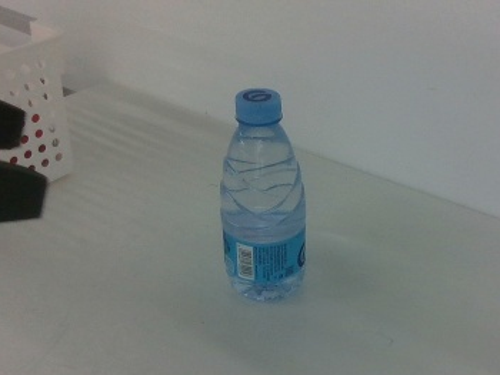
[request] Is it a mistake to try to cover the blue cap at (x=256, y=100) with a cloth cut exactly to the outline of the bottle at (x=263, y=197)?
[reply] No.
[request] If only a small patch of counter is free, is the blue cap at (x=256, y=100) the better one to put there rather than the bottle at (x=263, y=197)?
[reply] Yes.
